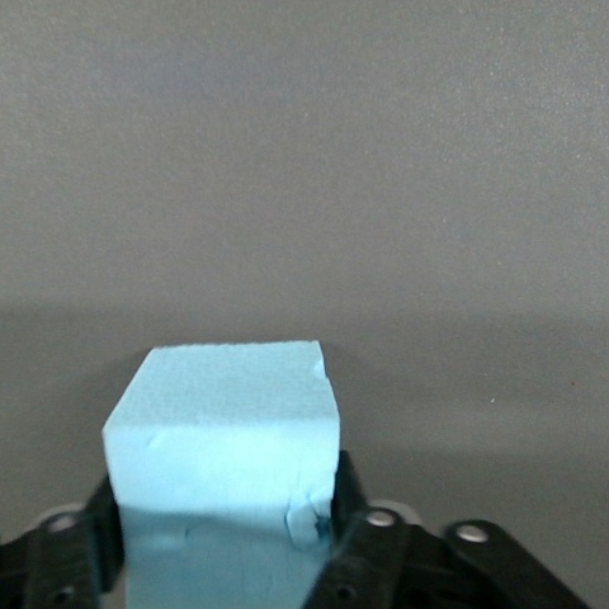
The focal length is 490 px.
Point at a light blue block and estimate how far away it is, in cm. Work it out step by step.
Position in the image: (221, 432)
Endpoints: (109, 475), (334, 475)
Size in the image = 334 - 109 = 225 px
Physical size ~ 5.9 cm
Distance = focal length * physical size / size in the image = 490 * 5.9 / 225 = 12.8 cm
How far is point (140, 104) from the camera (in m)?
0.166
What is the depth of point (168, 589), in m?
0.136
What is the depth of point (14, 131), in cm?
16.7
